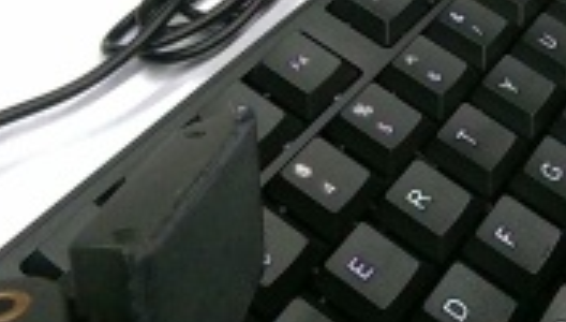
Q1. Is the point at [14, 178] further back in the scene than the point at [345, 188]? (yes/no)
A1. yes

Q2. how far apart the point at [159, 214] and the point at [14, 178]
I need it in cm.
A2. 10.5 centimetres

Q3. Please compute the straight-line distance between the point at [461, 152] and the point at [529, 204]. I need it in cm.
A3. 1.8 centimetres

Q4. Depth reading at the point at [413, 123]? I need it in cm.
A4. 14.8 centimetres

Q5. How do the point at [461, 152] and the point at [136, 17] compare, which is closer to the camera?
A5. the point at [461, 152]

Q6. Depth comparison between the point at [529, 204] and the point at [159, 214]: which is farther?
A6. the point at [529, 204]

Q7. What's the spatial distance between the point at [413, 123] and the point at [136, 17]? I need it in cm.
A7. 8.1 centimetres

